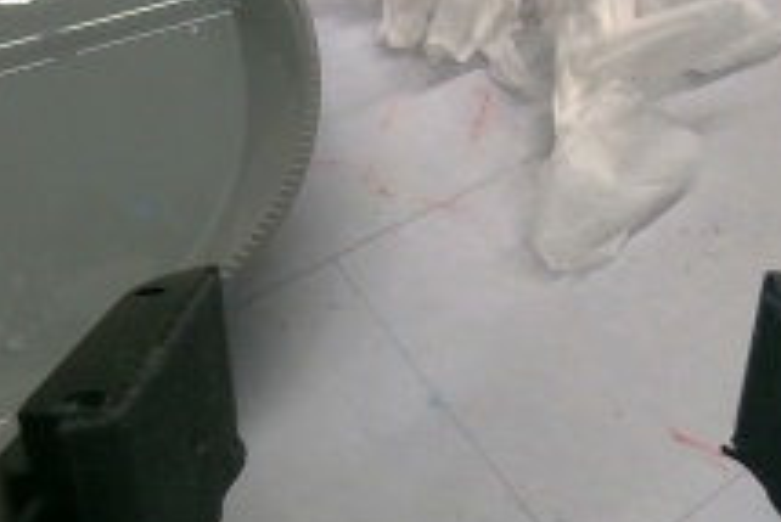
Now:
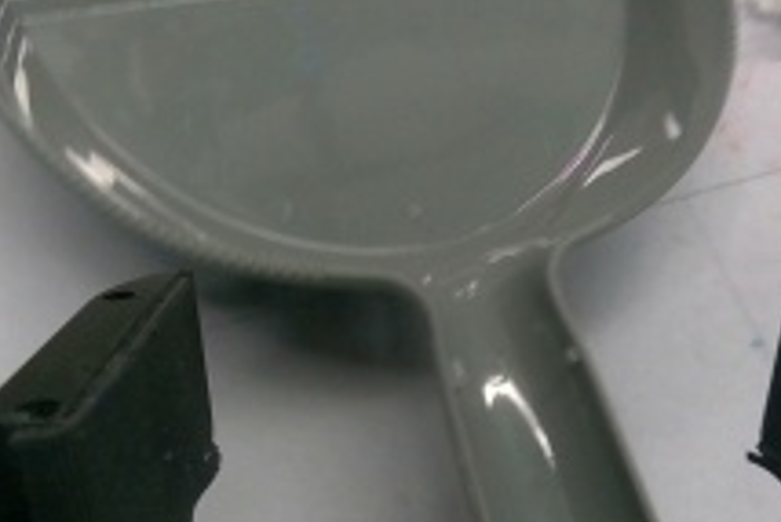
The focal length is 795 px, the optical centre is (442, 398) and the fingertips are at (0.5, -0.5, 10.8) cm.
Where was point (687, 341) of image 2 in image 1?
[354, 417]
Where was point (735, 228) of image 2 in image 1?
[393, 279]
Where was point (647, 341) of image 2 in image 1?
[308, 428]
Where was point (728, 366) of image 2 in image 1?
[403, 435]
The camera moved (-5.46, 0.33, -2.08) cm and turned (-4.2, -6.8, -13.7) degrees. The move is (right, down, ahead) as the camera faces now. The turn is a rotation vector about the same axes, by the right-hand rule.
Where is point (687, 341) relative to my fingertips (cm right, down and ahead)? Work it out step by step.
Same point in image 1: (354, 417)
Lens distortion: small
Without the rotation = (354, 417) rotated by (4.2, 6.8, 13.7) degrees = (453, 349)
Parallax in x = 453 - 687 = -234 px
Pixels from centre = 453 - 442 = 11 px
Depth = (focal length * move right - pixels from centre * move ahead) / parallax = (795 * (-5.46) - 11 * (-2.08)) / (-234) = (-4340.7 - (-22.88)) / (-234) = -4317.82 / (-234) = 18.5 cm
Right of the camera = (x - centre x) * depth / focal length = (687 - 442) * 18.5 / 795 = 5.7 cm
Down from the camera = (y - centre y) * depth / focal length = (341 - 398) * 18.5 / 795 = -1.3 cm
Offset = (right, down, depth) - fingertips = (5.7, -1.3, 18.5) - (0.5, -0.5, 10.8) = (5.2, -0.8, 7.7) cm
Would closing now pinch that exact spot? no
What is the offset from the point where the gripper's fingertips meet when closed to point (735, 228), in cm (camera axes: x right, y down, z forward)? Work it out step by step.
Same point in image 1: (393, 279)
Lens distortion: small
Without the rotation = (393, 279) rotated by (4.2, 6.8, 13.7) degrees = (524, 222)
Parallax in x = 524 - 735 = -211 px
Pixels from centre = 524 - 442 = 82 px
Depth = (focal length * move right - pixels from centre * move ahead) / parallax = (795 * (-5.46) - 82 * (-2.08)) / (-211) = (-4340.7 - (-170.56)) / (-211) = -4170.14 / (-211) = 19.8 cm
Right of the camera = (x - centre x) * depth / focal length = (735 - 442) * 19.8 / 795 = 7.3 cm
Down from the camera = (y - centre y) * depth / focal length = (228 - 398) * 19.8 / 795 = -4.2 cm
Offset = (right, down, depth) - fingertips = (7.3, -4.2, 19.8) - (0.5, -0.5, 10.8) = (6.8, -3.7, 9.0) cm
Would closing now pinch that exact spot? no
